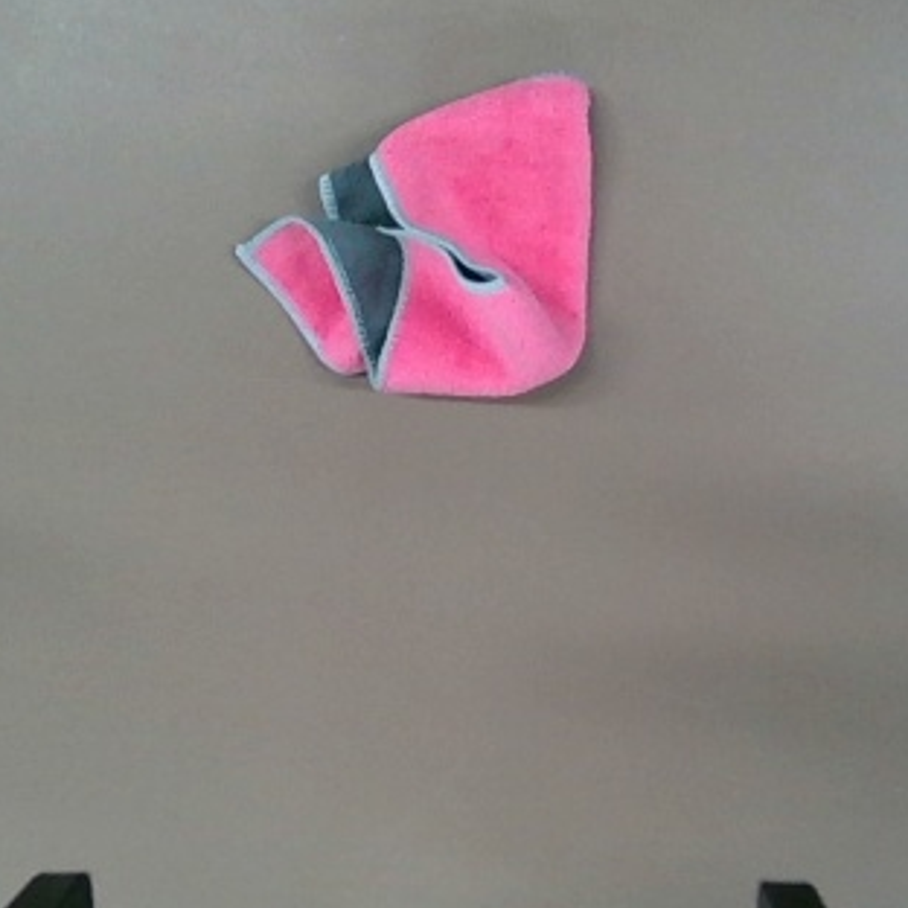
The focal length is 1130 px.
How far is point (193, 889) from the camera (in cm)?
63.3
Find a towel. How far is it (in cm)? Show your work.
Location: (435, 283)
Endpoints: (254, 237), (589, 237)
Apparent size = 589 − 254 = 335 px
Physical size ≈ 16.1 cm
Depth = focal length × physical size ÷ apparent size = 1130 × 16.1 ÷ 335 = 54.3 cm
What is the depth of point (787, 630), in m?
0.601
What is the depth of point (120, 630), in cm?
59.4
